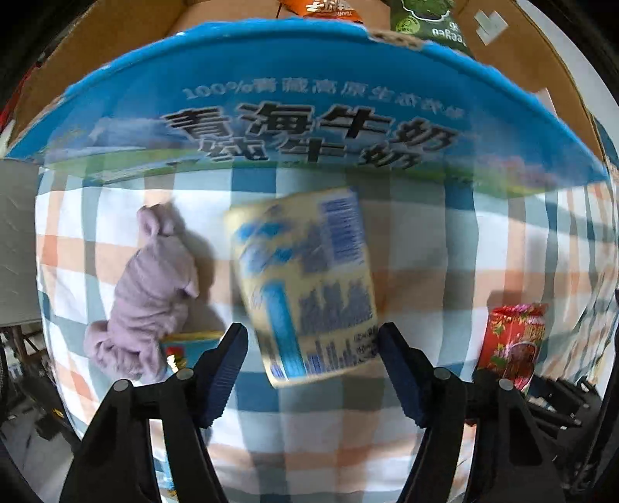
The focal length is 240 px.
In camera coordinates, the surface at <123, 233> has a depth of 0.119 m.
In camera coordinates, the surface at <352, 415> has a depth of 0.126 m.
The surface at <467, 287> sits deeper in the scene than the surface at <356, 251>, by 0.021 m.
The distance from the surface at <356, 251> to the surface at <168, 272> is 0.098 m.
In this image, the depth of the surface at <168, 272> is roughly 0.111 m.
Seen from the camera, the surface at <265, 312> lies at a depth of 0.098 m.
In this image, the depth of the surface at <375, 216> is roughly 0.122 m.
